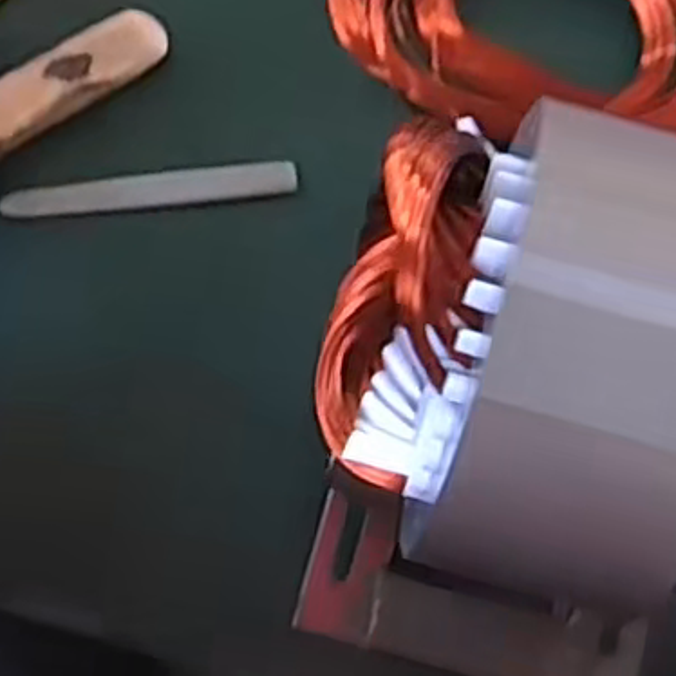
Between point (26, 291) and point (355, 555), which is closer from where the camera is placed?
point (355, 555)

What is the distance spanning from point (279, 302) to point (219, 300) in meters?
0.028

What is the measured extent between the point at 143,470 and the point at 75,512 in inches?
1.41

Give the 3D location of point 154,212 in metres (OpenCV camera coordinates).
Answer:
(-0.083, -0.057, 0.509)

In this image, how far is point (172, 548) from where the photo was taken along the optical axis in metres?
0.507

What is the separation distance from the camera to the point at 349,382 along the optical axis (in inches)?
15.94

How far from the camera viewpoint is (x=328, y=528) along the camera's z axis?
0.442 m

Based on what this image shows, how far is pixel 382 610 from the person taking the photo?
43.3 cm

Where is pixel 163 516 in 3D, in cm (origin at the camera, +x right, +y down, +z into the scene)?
(-8.0, 8.1, 50.7)

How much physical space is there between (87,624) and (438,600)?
0.508ft

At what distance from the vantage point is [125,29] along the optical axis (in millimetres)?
521

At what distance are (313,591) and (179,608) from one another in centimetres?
9.6

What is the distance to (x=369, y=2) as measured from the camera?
0.542 meters

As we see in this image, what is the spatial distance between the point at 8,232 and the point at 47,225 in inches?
0.70

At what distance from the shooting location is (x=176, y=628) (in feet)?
1.637

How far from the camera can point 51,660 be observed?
61.2 cm

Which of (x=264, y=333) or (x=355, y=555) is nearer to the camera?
(x=355, y=555)

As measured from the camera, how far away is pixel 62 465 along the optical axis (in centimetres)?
49.4

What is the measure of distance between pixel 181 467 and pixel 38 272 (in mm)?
110

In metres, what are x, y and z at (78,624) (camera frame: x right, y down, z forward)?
(-0.112, 0.124, 0.477)

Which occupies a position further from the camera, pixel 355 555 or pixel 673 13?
pixel 673 13
